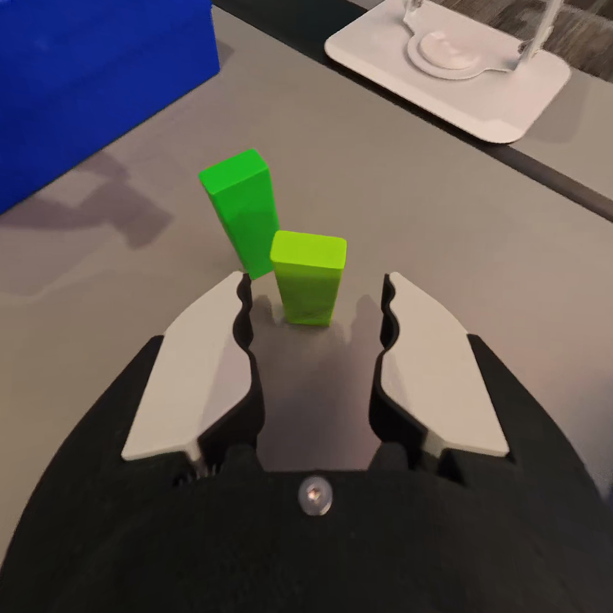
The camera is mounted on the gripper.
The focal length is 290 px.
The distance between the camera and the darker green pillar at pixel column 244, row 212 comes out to 0.148 m.
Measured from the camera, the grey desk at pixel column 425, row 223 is 0.226 m away.
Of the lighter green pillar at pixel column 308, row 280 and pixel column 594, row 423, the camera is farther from pixel column 594, row 423.
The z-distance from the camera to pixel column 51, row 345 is 0.200 m.
